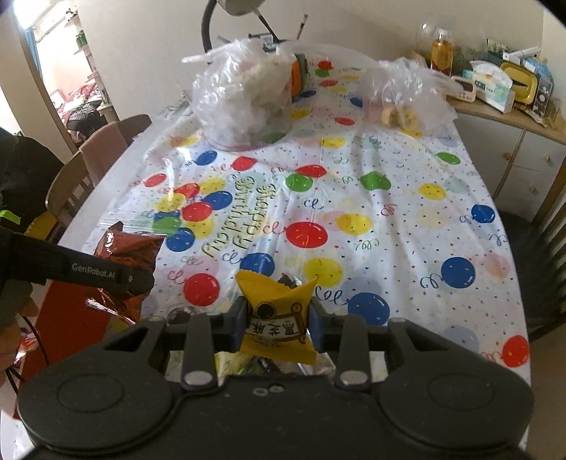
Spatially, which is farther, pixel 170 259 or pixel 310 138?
pixel 310 138

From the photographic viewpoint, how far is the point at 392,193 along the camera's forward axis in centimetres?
35.6

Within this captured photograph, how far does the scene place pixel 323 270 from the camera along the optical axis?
29.7cm

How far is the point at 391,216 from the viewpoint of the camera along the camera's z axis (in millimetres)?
330

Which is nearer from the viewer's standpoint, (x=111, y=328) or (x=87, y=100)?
(x=111, y=328)

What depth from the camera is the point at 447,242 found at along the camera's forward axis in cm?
29.3

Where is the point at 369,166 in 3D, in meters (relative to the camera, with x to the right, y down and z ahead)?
(0.149, -0.119, 0.397)

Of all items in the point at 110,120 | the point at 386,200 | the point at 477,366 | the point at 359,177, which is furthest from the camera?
the point at 110,120

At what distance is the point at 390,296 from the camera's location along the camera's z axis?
0.265m

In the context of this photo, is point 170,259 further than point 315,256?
Yes

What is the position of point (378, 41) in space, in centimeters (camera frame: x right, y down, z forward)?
(32.6, -63.9, 62.2)

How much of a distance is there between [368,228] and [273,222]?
12.4 centimetres

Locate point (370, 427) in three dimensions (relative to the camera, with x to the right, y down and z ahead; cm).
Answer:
(1.9, 3.7, 4.0)

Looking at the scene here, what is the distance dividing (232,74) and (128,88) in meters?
0.847

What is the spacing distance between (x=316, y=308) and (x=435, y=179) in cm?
36.8

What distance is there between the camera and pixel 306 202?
1.207 ft

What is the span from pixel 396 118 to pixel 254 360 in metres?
0.490

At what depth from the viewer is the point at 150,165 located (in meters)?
0.494

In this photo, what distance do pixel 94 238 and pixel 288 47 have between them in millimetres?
471

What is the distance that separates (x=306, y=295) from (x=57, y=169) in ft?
6.983

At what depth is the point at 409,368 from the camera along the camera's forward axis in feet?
0.185

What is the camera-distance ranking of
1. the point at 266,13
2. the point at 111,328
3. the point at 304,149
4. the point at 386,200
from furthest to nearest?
the point at 266,13 > the point at 304,149 > the point at 386,200 > the point at 111,328

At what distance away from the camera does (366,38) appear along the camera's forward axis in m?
0.625
